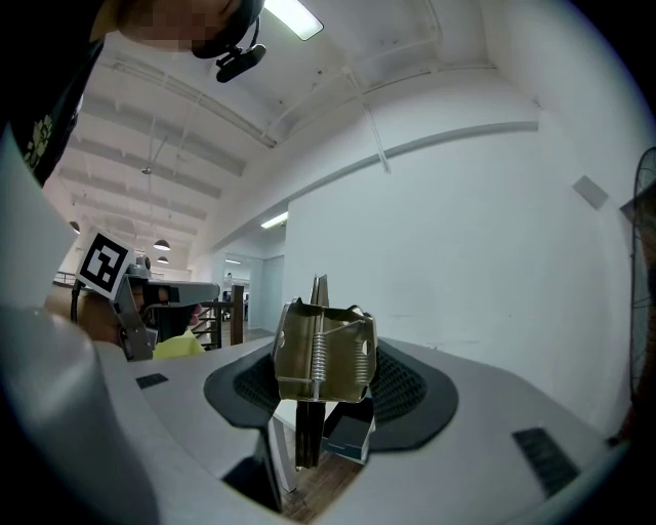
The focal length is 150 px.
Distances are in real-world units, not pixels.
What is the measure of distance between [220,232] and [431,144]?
3531 millimetres

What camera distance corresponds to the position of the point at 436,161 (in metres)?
0.771

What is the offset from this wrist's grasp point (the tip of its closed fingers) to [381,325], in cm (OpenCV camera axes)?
(30.1, 31.6, 71.8)

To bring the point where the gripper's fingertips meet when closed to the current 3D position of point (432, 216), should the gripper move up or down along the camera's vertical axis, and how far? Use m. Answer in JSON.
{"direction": "up", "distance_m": 0.302}

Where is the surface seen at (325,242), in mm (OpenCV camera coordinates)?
(-37, -143, 1169)

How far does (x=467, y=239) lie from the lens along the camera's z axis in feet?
2.086

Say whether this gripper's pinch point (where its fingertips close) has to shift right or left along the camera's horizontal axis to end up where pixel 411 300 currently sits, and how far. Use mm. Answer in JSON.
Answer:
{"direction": "right", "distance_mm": 441}

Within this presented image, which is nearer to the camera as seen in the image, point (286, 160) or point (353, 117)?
point (353, 117)

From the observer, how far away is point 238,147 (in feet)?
7.262

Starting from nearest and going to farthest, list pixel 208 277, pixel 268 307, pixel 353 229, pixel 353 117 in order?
pixel 353 229, pixel 353 117, pixel 208 277, pixel 268 307

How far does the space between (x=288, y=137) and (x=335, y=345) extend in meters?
2.552

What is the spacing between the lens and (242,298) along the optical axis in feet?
6.939

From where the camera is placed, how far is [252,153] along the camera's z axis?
7.766 feet

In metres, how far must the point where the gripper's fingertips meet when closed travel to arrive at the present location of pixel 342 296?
0.919

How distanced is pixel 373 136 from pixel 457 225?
0.934 metres

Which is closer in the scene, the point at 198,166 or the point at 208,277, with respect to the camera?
the point at 198,166

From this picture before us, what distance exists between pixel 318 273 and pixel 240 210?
2.011 meters

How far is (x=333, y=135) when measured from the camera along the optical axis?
4.235ft

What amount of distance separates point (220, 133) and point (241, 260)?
12.160 feet

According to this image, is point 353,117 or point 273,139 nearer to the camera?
point 353,117

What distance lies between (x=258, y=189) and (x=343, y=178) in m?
1.450

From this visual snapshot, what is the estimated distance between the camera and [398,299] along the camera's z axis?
801 mm

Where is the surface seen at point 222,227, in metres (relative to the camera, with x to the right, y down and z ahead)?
(-2.188, -0.695, 2.747)

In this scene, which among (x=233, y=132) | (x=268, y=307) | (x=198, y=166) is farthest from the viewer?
(x=268, y=307)

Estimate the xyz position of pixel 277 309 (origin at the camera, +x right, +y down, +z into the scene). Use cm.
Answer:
(-154.5, 139.7, 426.3)

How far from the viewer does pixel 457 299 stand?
2.054 ft

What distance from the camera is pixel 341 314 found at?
102 millimetres
